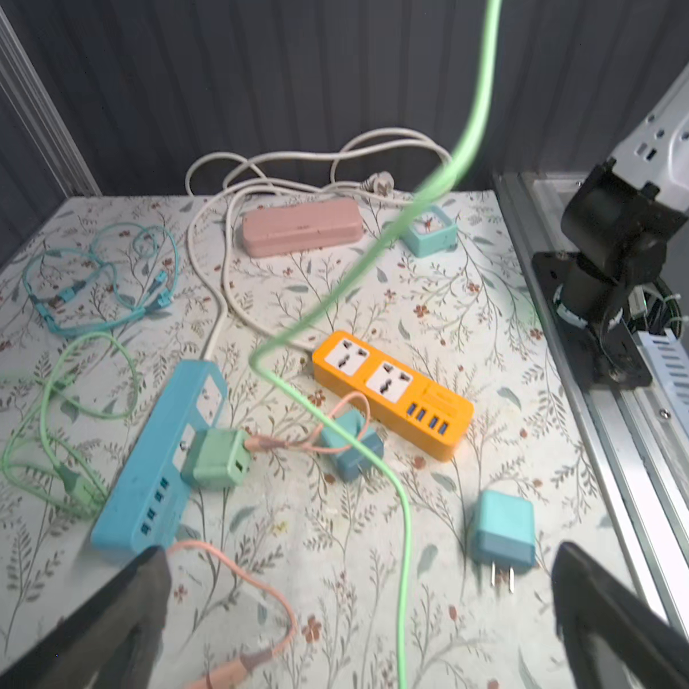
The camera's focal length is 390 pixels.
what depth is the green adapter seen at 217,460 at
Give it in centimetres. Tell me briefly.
From the lens, the green adapter seen at 217,460 is about 30.6 cm away.
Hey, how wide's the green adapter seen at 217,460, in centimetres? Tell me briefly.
The width across the green adapter seen at 217,460 works out to 5.1 cm.
